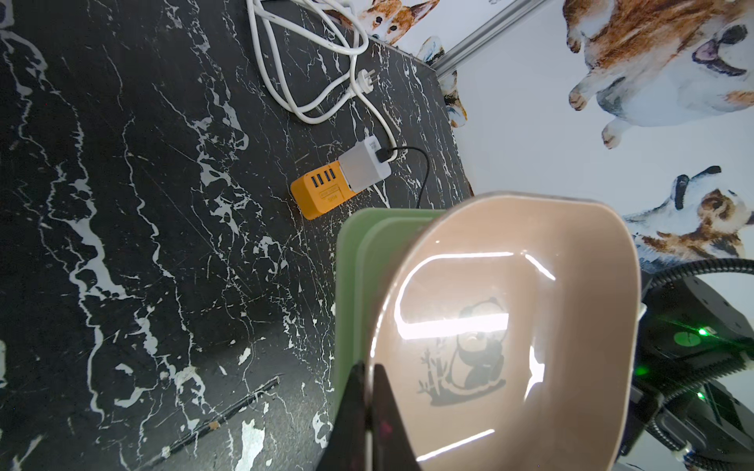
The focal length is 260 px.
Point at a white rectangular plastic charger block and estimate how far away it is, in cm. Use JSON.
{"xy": [365, 170], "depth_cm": 32.5}
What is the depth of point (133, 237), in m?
0.211
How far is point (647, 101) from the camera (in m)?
0.501
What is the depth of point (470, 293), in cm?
14.4
